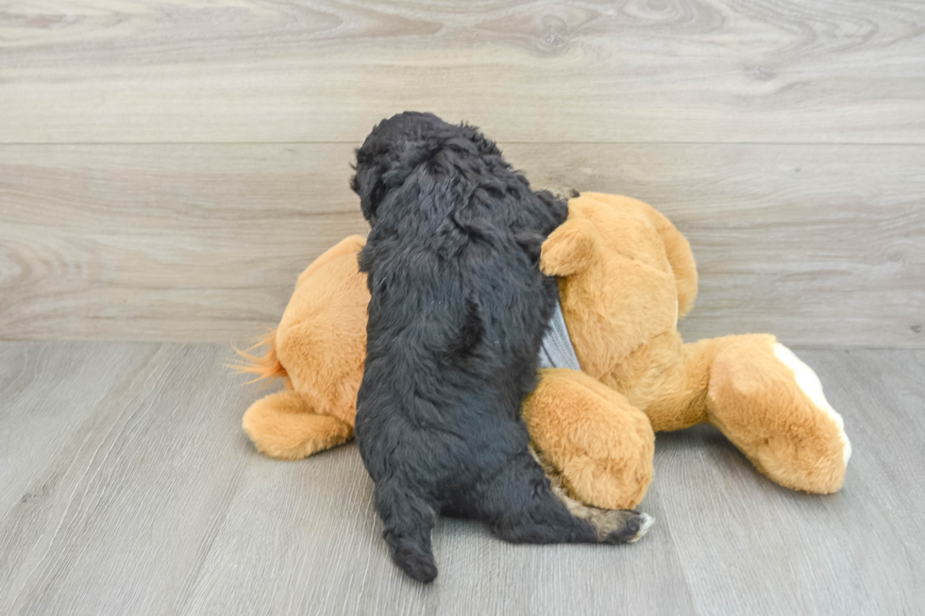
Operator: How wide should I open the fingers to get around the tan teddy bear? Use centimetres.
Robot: 21.9
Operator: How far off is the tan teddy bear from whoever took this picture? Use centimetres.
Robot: 70.0
